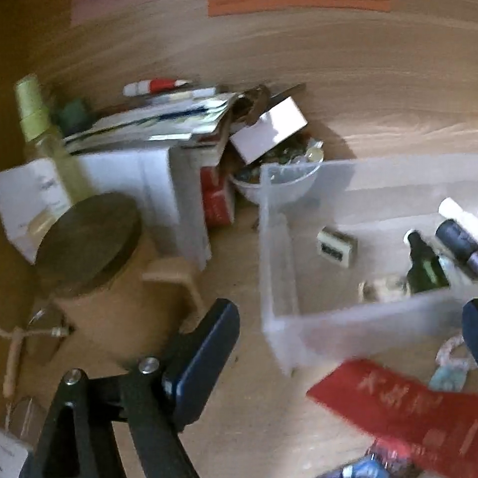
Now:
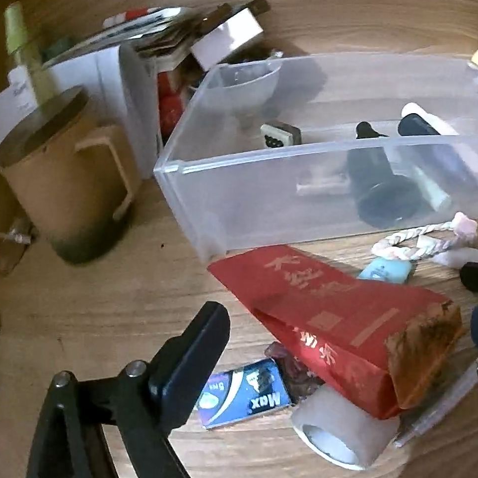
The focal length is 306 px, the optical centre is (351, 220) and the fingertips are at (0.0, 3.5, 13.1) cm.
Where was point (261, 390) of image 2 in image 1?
out of view
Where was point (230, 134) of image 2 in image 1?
[281, 235]
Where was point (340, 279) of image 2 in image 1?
[423, 393]
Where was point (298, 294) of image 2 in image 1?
[398, 414]
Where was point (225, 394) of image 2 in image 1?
out of view
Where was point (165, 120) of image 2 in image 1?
[207, 214]
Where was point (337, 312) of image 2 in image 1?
[439, 430]
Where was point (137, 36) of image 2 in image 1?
[183, 135]
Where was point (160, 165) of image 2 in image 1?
[266, 323]
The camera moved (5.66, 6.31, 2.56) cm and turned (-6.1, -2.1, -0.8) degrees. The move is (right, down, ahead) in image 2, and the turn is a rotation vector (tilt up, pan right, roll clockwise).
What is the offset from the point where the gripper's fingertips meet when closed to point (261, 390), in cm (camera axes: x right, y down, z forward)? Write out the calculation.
Match in image 1: out of view, so can't triangulate
Depth by eye ≈ 12.5 cm
Right of the camera ≈ -4.3 cm
Down from the camera ≈ 8.1 cm
From the fingertips = (right, down, depth) - fingertips = (-4.3, 8.1, 12.5) - (0.0, 3.5, 13.1) = (-4.3, 4.6, -0.6) cm
Between the fingers? no
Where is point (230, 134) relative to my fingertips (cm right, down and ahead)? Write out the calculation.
Match in image 1: (281, 235)
Lens distortion: too large to triangulate
Depth by eye ≈ 26.0 cm
Right of the camera ≈ -11.2 cm
Down from the camera ≈ -8.0 cm
From the fingertips = (right, down, depth) - fingertips = (-11.2, -8.0, 26.0) - (0.0, 3.5, 13.1) = (-11.2, -11.5, 12.9) cm
Between the fingers? no
